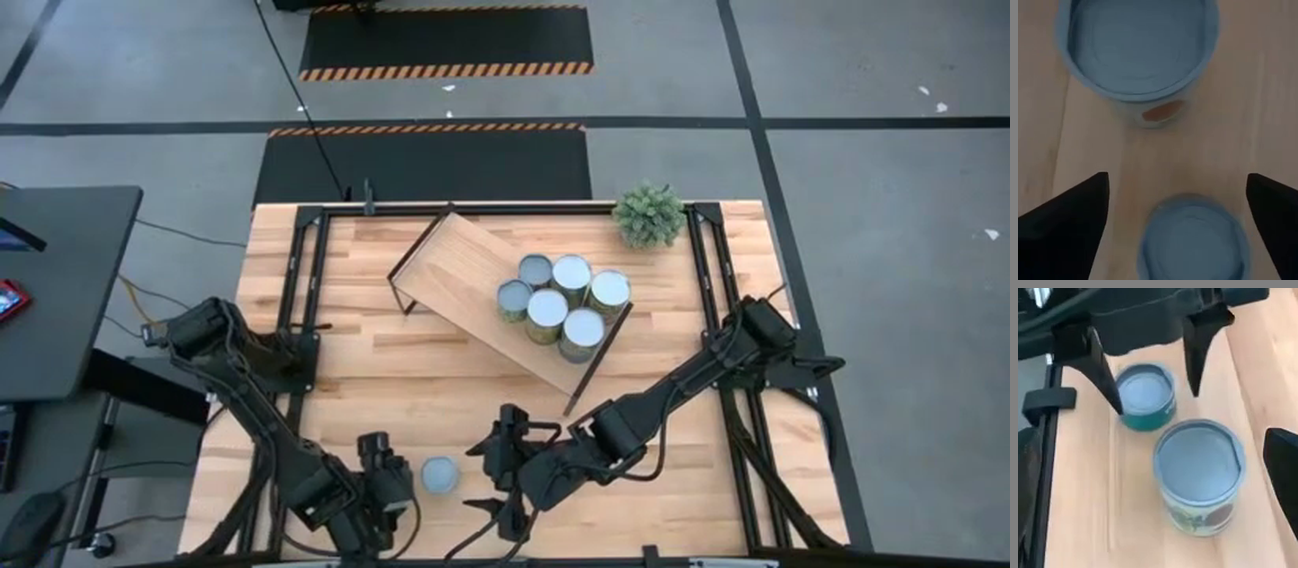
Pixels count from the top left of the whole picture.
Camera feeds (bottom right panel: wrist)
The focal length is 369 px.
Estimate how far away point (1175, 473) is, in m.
0.260
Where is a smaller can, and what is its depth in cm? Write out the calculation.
Position in the image: (1146, 394)
Opposite edges: (1142, 363), (1151, 431)
Apparent size = √((1151 − 1142)² + (431 − 363)²) = 69 px
True size ≈ 6.9 cm
Depth = focal length × true size / apparent size = 369 × 6.9 / 69 = 36.9 cm
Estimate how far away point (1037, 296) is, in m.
0.447
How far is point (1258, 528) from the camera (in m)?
0.298
